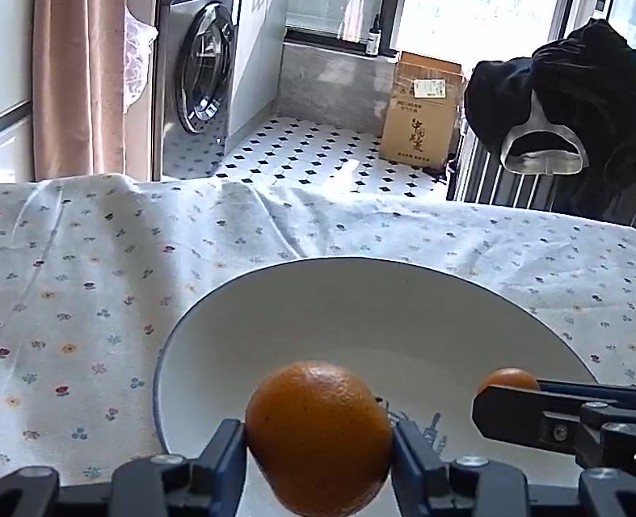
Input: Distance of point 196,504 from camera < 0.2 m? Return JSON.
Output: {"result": true}
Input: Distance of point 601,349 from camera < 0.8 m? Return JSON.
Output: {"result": true}
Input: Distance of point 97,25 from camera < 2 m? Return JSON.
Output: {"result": true}
